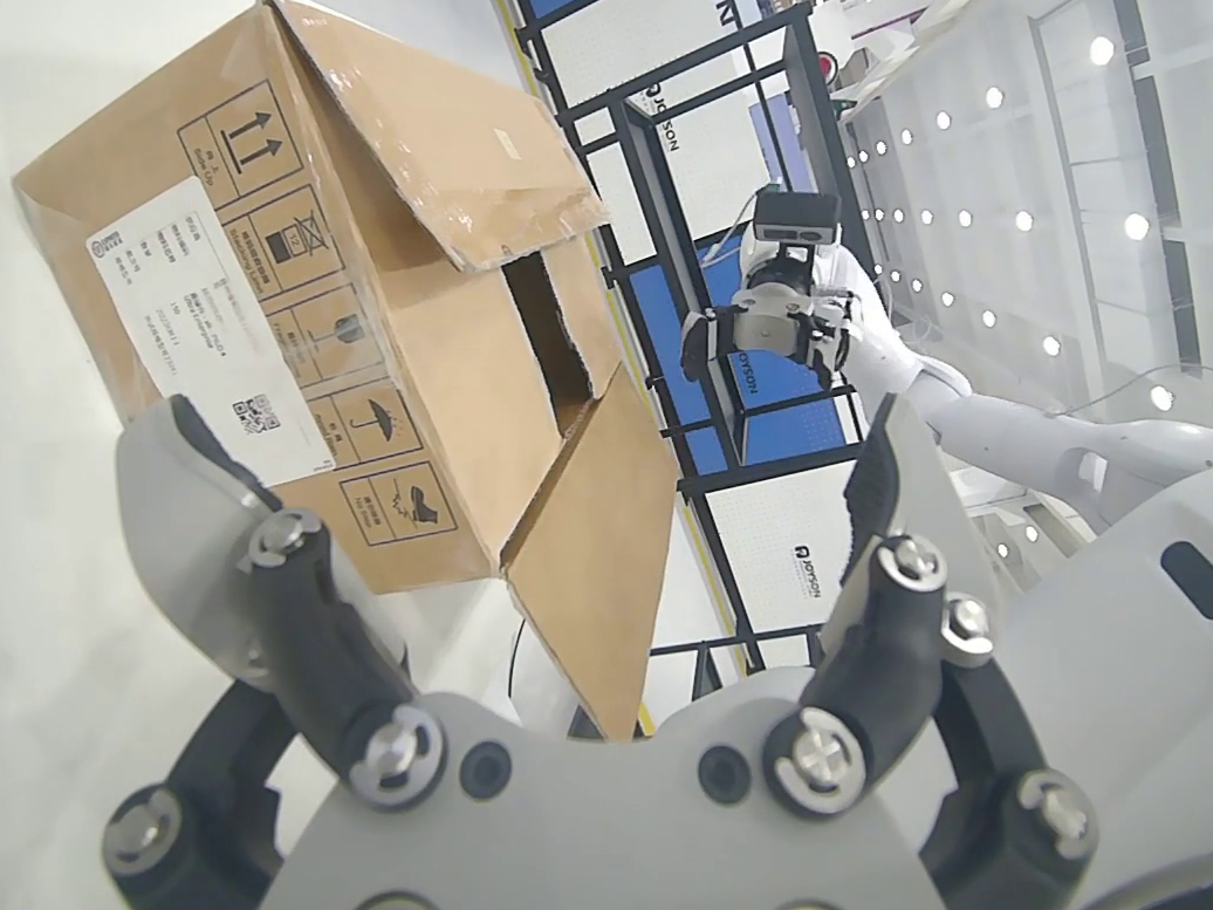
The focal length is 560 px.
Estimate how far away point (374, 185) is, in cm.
21.6
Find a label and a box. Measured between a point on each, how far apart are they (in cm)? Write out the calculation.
Label: at (194, 321), depth ≈ 22.3 cm
Box: at (324, 231), depth ≈ 20.1 cm
Offset across the image ≈ 7.3 cm
Depth offset = 22.3 - 20.1 = 2.2 cm
Straight-line distance = √(offset across the image² + depth offset²) = √(7.3² + 2.2²) = 7.6 cm
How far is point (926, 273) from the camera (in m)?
6.391
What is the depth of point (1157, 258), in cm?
423.4
